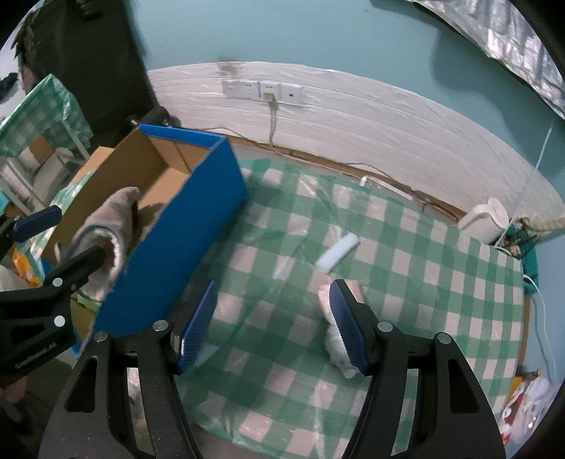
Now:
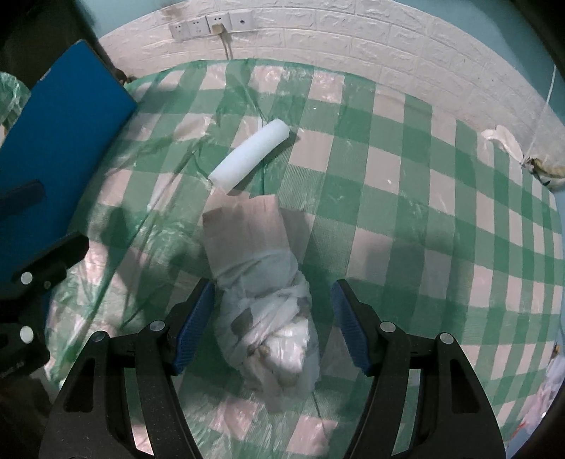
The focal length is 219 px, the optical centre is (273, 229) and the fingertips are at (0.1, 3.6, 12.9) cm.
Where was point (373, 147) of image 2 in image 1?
[397, 249]
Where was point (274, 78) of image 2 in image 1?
[347, 197]
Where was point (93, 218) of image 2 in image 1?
[227, 277]
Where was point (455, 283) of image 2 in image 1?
[435, 321]
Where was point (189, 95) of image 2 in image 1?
[289, 197]
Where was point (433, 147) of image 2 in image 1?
[430, 247]
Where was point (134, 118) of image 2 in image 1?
[250, 206]
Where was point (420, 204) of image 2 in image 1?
[418, 280]
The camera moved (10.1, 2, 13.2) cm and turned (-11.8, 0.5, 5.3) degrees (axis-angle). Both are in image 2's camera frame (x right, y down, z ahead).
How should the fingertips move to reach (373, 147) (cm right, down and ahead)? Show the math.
Same point in image 1: (397, 249)
Lens distortion: too large to triangulate
Depth: about 15.5 cm
Right of the camera: about 8.1 cm
Down from the camera: about -6.6 cm
From the fingertips = (right, down, depth) - fingertips = (8.1, -6.6, 15.5) - (0.1, 3.6, 12.9) = (8.0, -10.2, 2.6) cm
Between the fingers? no
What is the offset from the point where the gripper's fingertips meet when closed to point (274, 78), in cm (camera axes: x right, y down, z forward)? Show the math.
Same point in image 1: (347, 197)
Lens distortion: too large to triangulate
Depth: about 17.2 cm
Right of the camera: about 0.1 cm
Down from the camera: about -14.3 cm
From the fingertips = (right, down, depth) - fingertips = (0.1, -14.3, 17.2) - (0.1, 3.6, 12.9) = (0.0, -17.9, 4.3) cm
Between the fingers? no
